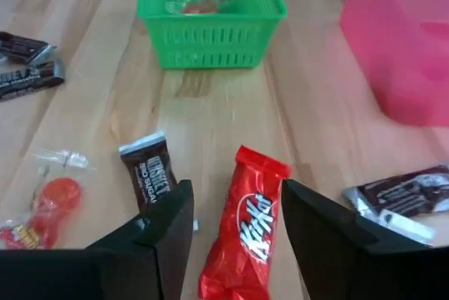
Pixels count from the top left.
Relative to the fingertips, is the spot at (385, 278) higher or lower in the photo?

lower

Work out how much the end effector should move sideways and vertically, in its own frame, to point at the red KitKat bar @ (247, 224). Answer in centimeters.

0.5 cm right; 3.3 cm down

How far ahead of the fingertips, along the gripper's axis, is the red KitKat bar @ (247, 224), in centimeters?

2.5 cm

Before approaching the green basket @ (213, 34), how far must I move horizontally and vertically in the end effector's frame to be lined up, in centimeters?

1.5 cm left; 6.4 cm up

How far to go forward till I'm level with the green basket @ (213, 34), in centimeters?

13.2 cm

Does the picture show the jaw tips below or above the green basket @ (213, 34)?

below

